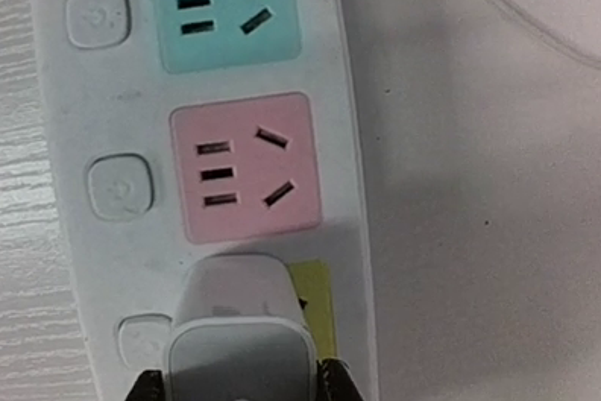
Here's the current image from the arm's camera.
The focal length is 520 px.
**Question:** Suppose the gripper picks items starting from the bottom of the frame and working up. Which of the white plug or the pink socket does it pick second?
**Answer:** the pink socket

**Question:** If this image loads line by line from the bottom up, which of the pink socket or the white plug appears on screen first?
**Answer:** the white plug

